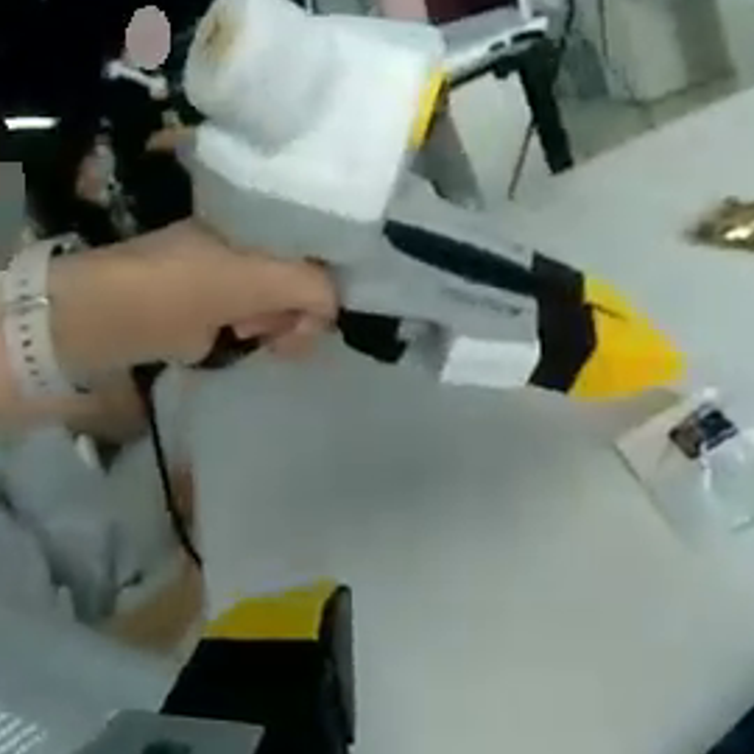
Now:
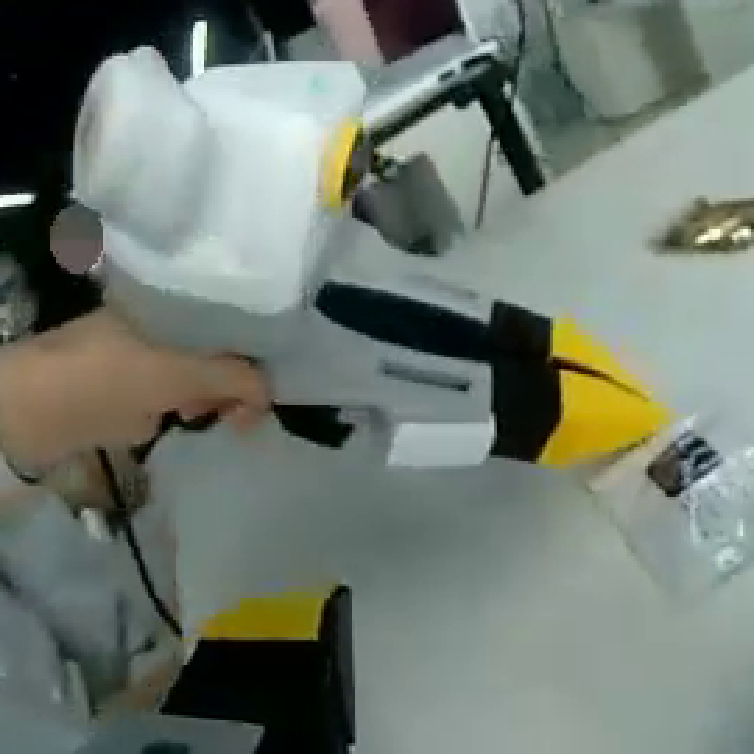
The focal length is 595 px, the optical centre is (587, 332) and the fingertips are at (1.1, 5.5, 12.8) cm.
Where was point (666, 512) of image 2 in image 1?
[685, 472]
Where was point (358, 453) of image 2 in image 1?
[410, 371]
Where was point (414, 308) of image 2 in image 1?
[464, 250]
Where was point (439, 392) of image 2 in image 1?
[493, 314]
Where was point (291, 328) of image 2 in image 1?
[369, 242]
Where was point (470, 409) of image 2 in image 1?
[520, 331]
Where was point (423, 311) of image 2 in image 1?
[472, 253]
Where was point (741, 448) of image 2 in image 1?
out of view
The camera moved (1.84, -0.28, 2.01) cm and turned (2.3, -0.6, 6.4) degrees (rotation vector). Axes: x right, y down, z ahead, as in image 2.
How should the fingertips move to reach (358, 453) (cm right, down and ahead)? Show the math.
In image 1: (410, 371)
Lens distortion: too large to triangulate
Depth ≈ 27.8 cm
Right of the camera ≈ -11.4 cm
Down from the camera ≈ 6.1 cm
Offset = (right, down, depth) - fingertips = (-11.4, 6.1, 27.8) - (1.1, 5.5, 12.8) = (-12.5, 0.6, 15.0) cm
Would the fingertips close on that exact spot? no
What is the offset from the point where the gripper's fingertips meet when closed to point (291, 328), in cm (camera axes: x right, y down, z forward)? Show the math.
In image 1: (369, 242)
Lens distortion: too large to triangulate
Depth ≈ 13.9 cm
Right of the camera ≈ -7.6 cm
Down from the camera ≈ -0.1 cm
Offset = (right, down, depth) - fingertips = (-7.6, -0.1, 13.9) - (1.1, 5.5, 12.8) = (-8.7, -5.6, 1.1) cm
Would the fingertips close on that exact spot? no
